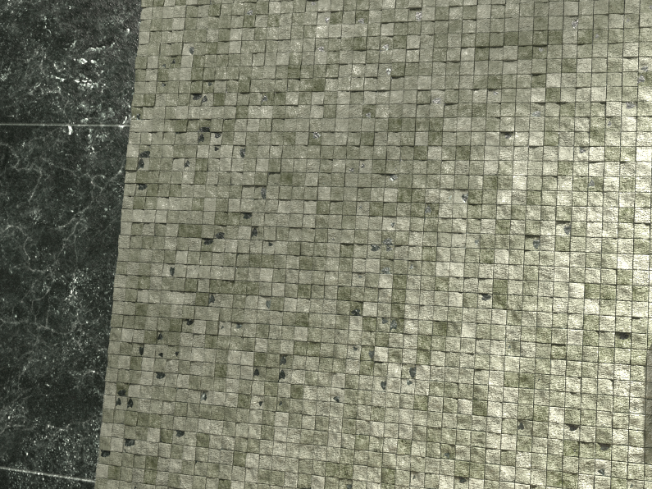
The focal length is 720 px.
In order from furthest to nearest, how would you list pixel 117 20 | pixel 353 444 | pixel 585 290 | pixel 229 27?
pixel 117 20 → pixel 229 27 → pixel 353 444 → pixel 585 290

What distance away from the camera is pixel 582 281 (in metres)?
0.91

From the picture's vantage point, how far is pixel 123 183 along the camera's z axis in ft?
3.93

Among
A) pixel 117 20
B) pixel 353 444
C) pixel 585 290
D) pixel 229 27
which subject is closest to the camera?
pixel 585 290

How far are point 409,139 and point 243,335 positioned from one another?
1.24 feet

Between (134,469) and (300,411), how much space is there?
28 cm

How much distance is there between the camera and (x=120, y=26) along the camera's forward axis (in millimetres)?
1225

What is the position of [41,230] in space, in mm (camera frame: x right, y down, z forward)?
(-451, -24, 1249)

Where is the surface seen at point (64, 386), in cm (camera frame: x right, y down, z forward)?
(-40, 22, 121)

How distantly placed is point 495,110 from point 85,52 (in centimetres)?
69

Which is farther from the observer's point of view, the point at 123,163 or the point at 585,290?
the point at 123,163

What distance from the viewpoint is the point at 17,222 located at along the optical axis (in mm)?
1268

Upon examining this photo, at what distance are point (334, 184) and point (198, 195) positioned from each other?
8.8 inches

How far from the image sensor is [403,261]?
1.01 metres

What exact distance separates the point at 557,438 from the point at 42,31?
3.44 ft

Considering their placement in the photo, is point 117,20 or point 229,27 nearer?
point 229,27

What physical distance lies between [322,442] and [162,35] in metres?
0.68

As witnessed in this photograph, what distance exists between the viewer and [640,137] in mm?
892

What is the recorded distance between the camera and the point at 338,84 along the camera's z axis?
1066mm

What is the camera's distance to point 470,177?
0.98 m

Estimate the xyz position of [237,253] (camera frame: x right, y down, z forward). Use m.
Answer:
(-0.13, 0.01, 1.11)

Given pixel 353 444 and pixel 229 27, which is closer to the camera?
pixel 353 444

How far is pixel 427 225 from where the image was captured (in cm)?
100
